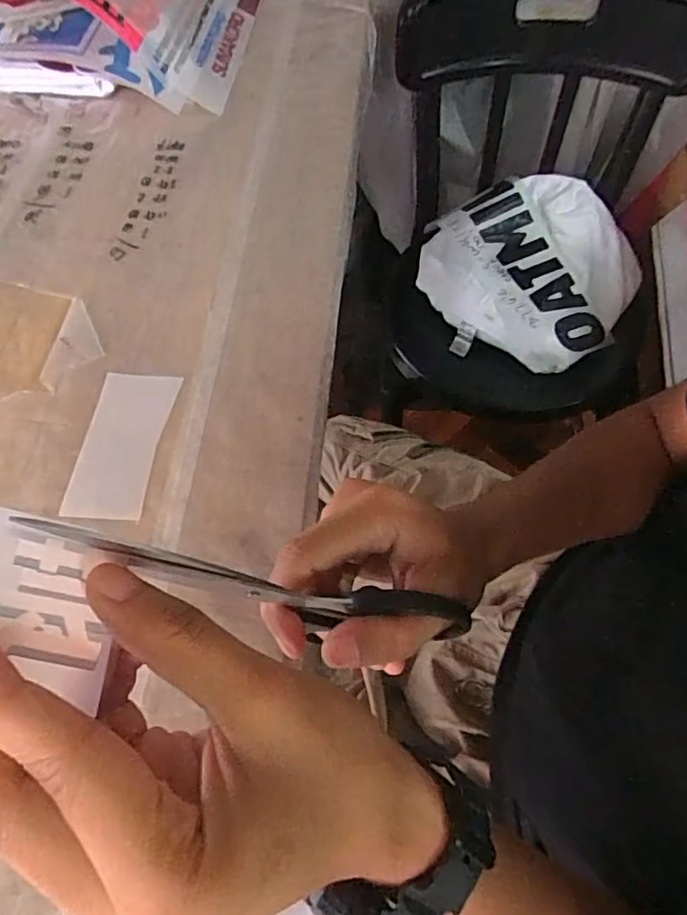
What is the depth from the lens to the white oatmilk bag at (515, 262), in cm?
85.1
